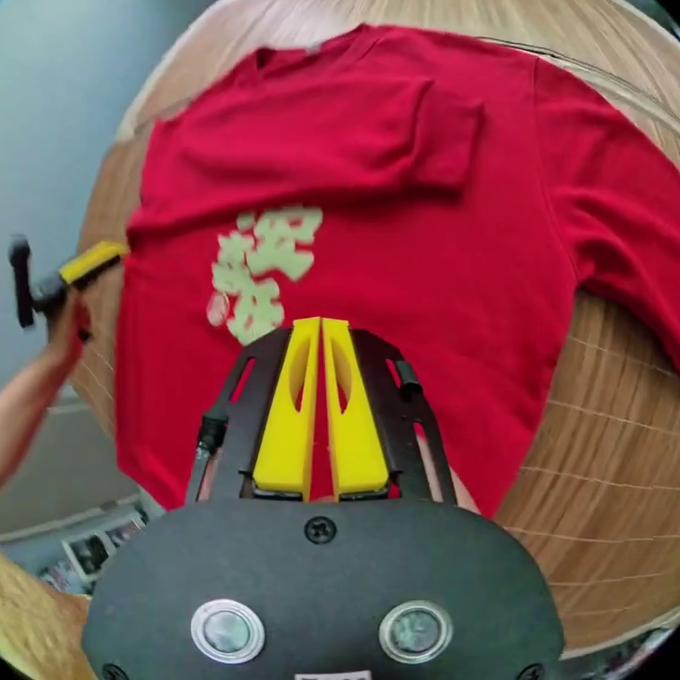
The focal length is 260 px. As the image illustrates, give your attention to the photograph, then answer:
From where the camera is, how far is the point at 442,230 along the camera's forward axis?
0.604 ft

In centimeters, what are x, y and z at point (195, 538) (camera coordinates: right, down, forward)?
(-2.9, 4.2, 4.0)

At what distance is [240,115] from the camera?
0.811ft

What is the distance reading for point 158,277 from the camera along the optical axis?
31.5 centimetres

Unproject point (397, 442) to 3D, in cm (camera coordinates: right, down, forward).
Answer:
(1.7, 2.9, 7.0)

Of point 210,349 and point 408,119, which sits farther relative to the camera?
point 210,349

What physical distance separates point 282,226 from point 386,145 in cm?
12.1

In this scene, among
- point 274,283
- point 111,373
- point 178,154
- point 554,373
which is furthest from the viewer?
point 111,373

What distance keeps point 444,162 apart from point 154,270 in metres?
0.396

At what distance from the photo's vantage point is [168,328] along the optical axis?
303 millimetres

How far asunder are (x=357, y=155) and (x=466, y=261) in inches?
5.21

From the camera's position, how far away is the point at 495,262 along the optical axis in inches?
6.70

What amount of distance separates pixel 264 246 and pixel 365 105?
0.177 metres

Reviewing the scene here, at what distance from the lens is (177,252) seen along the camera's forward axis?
0.298m

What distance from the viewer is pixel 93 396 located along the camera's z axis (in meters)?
0.435

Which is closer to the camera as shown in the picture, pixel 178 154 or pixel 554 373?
pixel 554 373

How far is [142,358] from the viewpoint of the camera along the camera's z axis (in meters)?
0.332

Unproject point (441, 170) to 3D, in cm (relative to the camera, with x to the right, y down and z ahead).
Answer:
(8.5, -13.6, 17.7)

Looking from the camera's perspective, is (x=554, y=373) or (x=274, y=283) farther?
(x=274, y=283)

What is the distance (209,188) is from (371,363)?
31.6 cm

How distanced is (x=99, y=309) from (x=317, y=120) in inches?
22.02

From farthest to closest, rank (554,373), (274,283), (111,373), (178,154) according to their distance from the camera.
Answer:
(111,373), (178,154), (274,283), (554,373)

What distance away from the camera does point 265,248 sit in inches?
9.34
